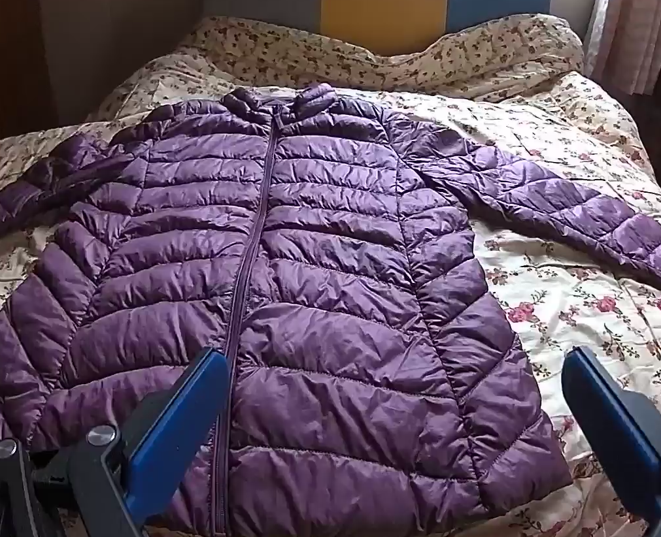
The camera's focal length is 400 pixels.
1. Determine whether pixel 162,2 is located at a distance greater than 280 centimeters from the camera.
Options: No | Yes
No
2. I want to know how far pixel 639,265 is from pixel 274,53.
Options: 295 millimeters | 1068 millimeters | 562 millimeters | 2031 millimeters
1068 millimeters
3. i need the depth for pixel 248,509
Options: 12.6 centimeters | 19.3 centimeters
19.3 centimeters
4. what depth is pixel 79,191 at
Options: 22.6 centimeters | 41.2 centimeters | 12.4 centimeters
41.2 centimeters
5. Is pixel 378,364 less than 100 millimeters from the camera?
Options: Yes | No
No
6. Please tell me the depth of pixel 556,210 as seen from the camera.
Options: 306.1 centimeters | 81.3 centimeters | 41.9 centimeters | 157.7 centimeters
41.9 centimeters
